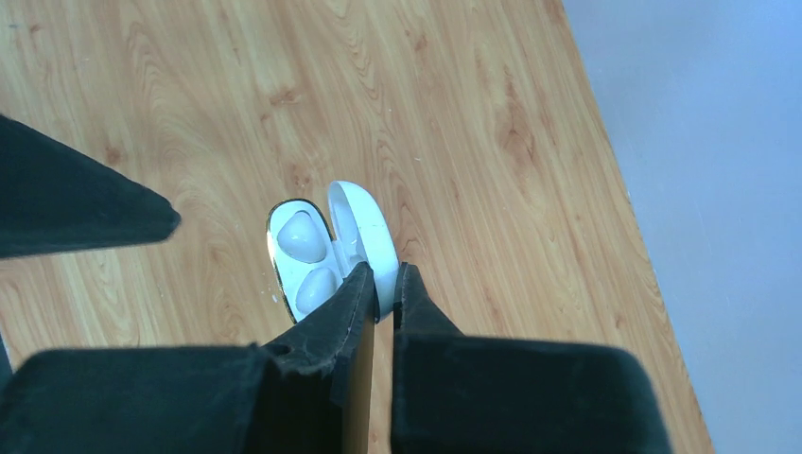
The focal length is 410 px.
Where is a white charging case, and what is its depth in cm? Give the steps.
Pixel: (316, 257)
Edges: (277, 275), (390, 239)
Span in pixels = √((390 - 277)² + (275 - 239)²) = 119 px
Actual span ≈ 4.2 cm
Distance = focal length · actual span / span in pixels = 410 · 4.2 / 119 = 14.5 cm
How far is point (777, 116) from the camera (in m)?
0.399
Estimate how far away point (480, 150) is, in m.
0.501
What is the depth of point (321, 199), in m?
0.430
